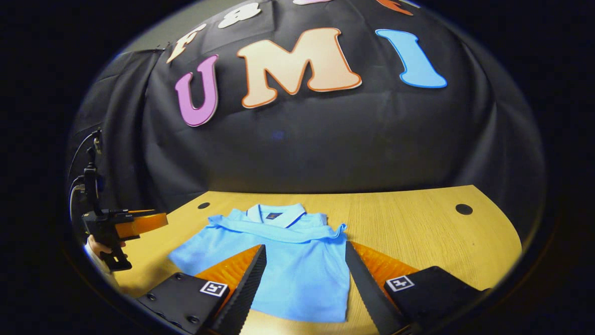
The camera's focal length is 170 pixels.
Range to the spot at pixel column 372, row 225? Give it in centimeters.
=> Estimated at 30.1 cm.
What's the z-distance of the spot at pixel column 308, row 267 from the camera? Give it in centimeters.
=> 20.9 cm.
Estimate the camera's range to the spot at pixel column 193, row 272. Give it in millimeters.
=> Roughly 199 mm from the viewpoint.
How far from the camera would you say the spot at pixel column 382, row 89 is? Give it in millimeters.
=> I'd estimate 357 mm.
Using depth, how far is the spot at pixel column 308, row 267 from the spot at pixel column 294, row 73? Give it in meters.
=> I'd say 0.542 m.
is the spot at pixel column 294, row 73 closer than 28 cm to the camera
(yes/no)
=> no
